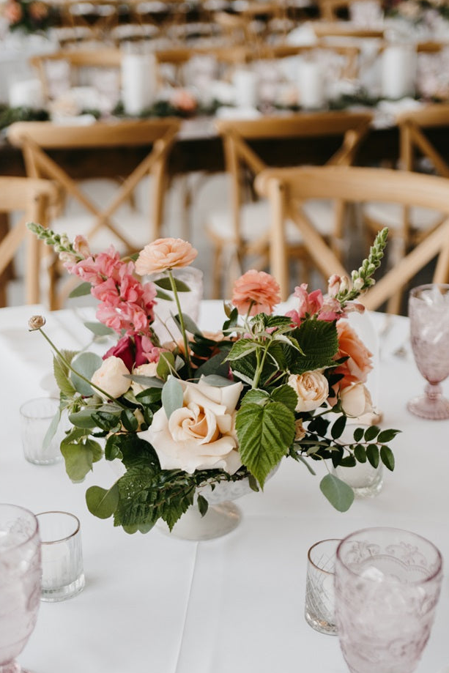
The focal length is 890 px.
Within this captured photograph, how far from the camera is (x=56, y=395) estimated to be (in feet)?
4.28

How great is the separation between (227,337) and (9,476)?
1.17 feet

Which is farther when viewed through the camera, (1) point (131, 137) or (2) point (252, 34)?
(2) point (252, 34)

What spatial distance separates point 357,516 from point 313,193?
1213mm

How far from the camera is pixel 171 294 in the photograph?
3.87 ft

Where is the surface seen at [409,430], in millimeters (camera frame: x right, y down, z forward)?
(258, 132, 1242)

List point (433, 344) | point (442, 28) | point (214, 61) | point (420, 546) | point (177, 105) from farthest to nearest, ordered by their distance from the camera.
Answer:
point (442, 28)
point (214, 61)
point (177, 105)
point (433, 344)
point (420, 546)

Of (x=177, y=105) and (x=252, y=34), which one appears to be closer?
(x=177, y=105)

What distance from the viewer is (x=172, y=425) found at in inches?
32.5

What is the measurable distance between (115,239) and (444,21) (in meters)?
4.37

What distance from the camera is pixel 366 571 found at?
0.74 metres

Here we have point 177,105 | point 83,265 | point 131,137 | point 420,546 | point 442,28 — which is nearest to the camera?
point 420,546

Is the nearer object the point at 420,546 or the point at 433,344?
the point at 420,546

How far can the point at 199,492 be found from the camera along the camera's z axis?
93 centimetres

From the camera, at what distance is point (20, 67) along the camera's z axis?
5.78 m

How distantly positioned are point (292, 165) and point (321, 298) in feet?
7.80

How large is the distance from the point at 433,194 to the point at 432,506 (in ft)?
3.55

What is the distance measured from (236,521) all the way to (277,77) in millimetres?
3253

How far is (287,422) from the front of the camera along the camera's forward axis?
31.9 inches

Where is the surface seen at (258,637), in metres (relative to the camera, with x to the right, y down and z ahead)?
(0.03, 0.29, 0.86)

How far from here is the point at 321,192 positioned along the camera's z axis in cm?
212

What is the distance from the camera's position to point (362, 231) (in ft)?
14.2

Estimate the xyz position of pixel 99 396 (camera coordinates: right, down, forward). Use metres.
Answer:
(-0.13, 0.06, 0.91)
